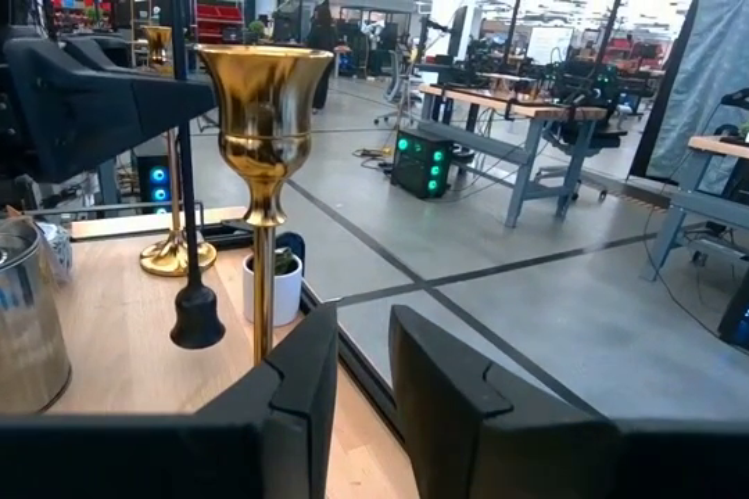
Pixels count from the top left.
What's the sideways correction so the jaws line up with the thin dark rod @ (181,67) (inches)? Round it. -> It comes to 3in left.
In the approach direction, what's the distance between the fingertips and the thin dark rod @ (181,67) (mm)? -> Still 140mm.
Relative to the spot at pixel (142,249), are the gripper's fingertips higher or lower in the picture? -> In the picture, the gripper's fingertips appear lower than the spot at pixel (142,249).
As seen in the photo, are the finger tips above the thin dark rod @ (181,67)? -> No.
